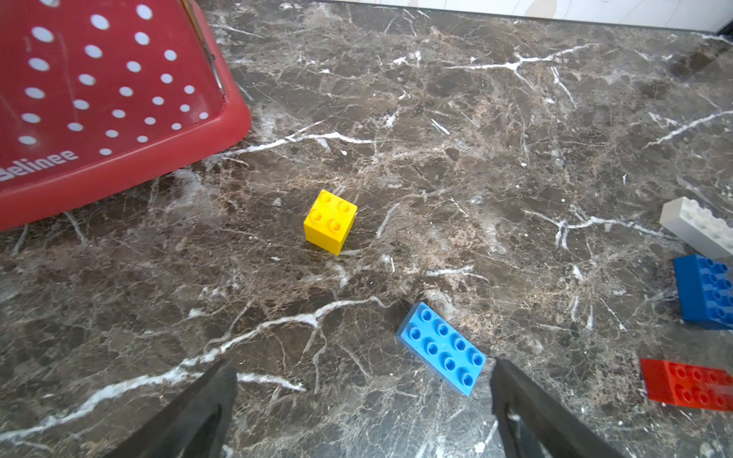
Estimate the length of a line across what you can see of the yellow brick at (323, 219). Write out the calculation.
Real size ≈ 3.3 cm
Opposite edges: (309, 212), (349, 232)
Size in the image = √((349 - 309)² + (232 - 212)²) = 45 px
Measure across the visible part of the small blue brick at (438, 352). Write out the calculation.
Real size ≈ 3.4 cm
Opposite edges: (427, 365), (457, 332)
Size in the image = √((457 - 427)² + (365 - 332)²) = 45 px
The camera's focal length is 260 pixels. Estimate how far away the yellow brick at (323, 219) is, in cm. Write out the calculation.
Depth = focal length × real size / size in the image = 260 × 3.3 / 45 = 19.1 cm
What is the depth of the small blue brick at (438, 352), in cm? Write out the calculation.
Depth = focal length × real size / size in the image = 260 × 3.4 / 45 = 19.6 cm
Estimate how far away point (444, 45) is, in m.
0.34
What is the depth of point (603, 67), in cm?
38.0
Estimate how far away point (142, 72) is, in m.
0.15
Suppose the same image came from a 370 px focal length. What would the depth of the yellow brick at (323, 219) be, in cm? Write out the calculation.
Depth = focal length × real size / size in the image = 370 × 3.3 / 45 = 27.1 cm
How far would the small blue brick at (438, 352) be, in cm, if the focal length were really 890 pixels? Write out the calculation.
Depth = focal length × real size / size in the image = 890 × 3.4 / 45 = 67.2 cm
